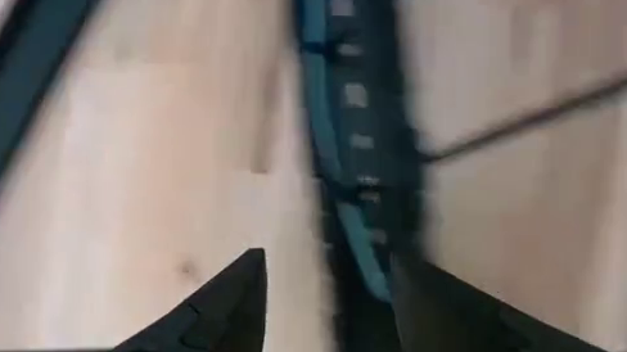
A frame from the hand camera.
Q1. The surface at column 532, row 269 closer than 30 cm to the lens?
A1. Yes.

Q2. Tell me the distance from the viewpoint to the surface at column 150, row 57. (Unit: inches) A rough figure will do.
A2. Around 10 in.

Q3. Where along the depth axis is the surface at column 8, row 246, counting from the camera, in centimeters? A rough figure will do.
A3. Around 24 cm.

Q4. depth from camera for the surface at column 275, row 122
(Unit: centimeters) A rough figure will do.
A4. Around 23 cm.

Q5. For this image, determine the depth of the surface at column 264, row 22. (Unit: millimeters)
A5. Around 240 mm.

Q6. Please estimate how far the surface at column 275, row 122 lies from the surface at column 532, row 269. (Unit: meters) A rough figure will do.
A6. Around 0.15 m.

